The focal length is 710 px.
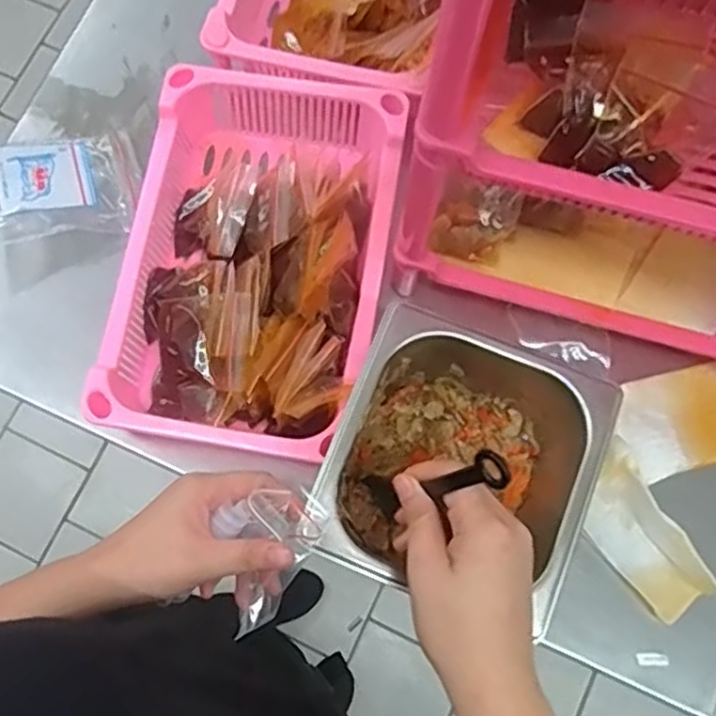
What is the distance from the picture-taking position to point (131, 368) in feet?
1.81

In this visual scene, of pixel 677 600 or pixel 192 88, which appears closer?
pixel 677 600

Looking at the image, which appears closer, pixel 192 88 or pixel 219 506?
pixel 219 506

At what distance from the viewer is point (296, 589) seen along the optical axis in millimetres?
1306

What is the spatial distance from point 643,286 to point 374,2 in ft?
1.09

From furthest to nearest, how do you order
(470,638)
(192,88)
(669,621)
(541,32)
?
(192,88) > (669,621) > (541,32) > (470,638)

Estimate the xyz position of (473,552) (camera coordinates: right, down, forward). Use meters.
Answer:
(0.058, 0.100, 0.362)

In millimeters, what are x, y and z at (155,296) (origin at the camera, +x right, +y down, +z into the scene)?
(-162, -48, 553)

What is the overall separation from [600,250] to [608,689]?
1.03 meters

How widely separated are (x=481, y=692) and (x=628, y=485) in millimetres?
238

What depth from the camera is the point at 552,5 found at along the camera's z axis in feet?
1.50

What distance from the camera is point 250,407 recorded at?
0.52m

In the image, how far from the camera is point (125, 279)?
537 millimetres

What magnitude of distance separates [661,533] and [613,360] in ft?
0.45

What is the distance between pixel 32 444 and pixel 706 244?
1262 millimetres

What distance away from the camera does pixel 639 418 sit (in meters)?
0.55

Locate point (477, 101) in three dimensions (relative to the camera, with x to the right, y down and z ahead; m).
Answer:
(0.072, -0.158, 0.466)

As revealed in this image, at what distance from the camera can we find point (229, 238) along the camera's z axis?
21.01 inches

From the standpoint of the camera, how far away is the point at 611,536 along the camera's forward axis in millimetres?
537

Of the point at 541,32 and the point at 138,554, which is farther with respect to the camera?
the point at 541,32

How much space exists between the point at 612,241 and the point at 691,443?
16.8 cm

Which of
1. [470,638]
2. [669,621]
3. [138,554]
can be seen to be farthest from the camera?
[669,621]

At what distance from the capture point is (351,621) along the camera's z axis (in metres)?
1.31
